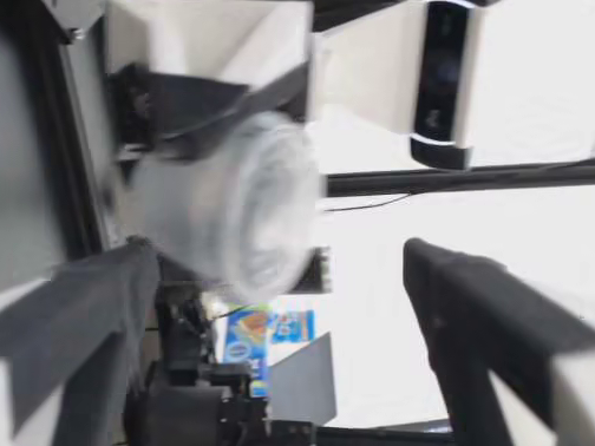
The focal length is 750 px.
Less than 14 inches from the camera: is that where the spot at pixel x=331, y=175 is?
No.
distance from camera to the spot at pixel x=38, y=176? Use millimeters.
515 millimeters.
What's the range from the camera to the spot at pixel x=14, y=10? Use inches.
19.3 inches.
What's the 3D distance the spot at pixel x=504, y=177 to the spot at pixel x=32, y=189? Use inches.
19.4 inches.
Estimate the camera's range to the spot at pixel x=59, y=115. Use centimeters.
54.0 centimeters.
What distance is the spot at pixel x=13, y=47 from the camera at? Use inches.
19.1 inches.
